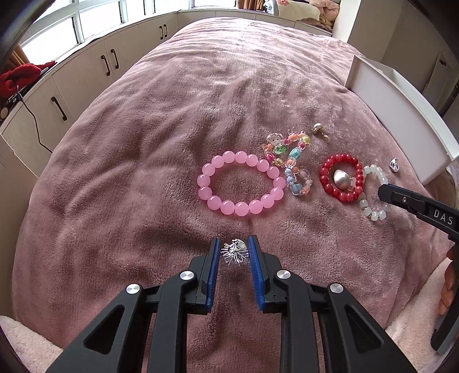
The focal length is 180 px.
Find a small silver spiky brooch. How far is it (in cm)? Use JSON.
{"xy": [234, 253], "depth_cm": 13.2}
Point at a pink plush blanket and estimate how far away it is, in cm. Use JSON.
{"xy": [161, 120], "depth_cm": 17.5}
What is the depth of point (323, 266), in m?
0.13
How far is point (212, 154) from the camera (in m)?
0.17
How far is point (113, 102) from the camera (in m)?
0.18
